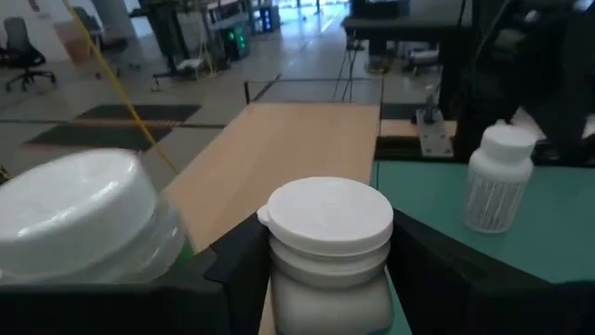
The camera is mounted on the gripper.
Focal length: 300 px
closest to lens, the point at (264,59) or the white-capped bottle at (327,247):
the white-capped bottle at (327,247)
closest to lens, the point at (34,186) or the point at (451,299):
the point at (451,299)
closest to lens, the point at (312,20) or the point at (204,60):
the point at (204,60)
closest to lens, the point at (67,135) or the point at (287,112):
the point at (287,112)
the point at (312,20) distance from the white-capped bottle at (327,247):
5.61 m
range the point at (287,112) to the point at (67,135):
3.33 m
